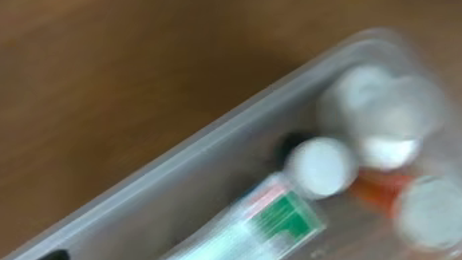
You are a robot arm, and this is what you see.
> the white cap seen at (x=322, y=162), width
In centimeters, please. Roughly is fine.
3
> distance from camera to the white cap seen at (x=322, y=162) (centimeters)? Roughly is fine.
22
